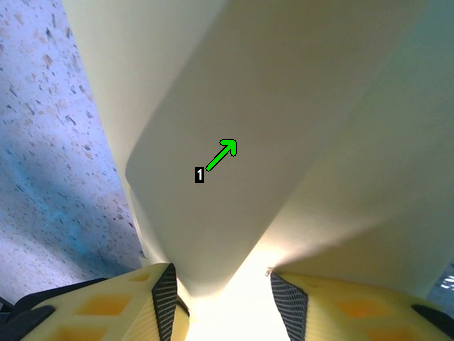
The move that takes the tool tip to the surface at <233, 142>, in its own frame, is 0.0 cm to the right, 4.9 cm up and 0.3 cm back.
